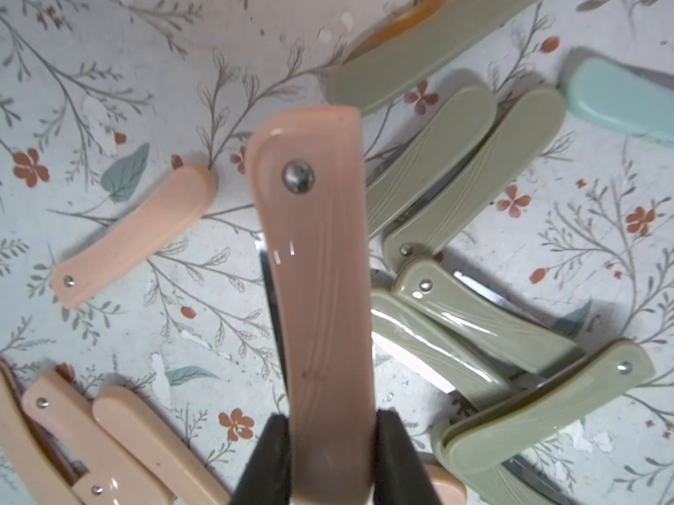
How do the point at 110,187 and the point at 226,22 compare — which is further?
the point at 110,187

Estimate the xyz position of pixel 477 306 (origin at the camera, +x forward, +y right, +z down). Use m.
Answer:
(0.172, 0.066, 0.023)

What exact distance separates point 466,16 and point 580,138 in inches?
2.80

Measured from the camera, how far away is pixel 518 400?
18.2cm

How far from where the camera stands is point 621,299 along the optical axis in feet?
0.559

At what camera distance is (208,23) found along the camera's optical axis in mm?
161

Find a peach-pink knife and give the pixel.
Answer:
[317, 271]

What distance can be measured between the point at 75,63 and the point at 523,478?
0.298 metres

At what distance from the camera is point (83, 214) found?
0.188 metres

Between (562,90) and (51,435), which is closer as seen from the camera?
(562,90)

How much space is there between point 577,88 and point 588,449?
0.166 metres

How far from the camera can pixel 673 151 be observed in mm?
153

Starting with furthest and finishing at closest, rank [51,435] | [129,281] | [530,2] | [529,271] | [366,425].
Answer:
[51,435], [129,281], [529,271], [530,2], [366,425]

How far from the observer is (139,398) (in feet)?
0.681

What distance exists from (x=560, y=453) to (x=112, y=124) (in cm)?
27.3

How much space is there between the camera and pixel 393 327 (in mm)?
182

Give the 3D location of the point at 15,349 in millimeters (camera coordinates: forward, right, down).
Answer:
(209, -180, 50)

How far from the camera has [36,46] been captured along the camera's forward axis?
170 millimetres
